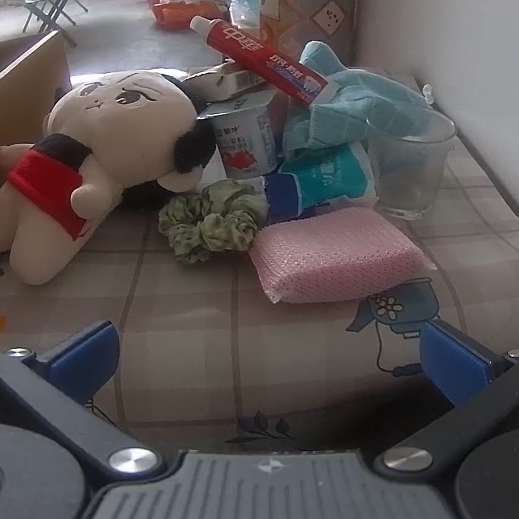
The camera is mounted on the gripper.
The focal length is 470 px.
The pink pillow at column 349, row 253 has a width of 10.0 cm.
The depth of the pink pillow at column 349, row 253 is 28.6 cm.
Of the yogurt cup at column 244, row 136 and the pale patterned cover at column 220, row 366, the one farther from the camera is the yogurt cup.
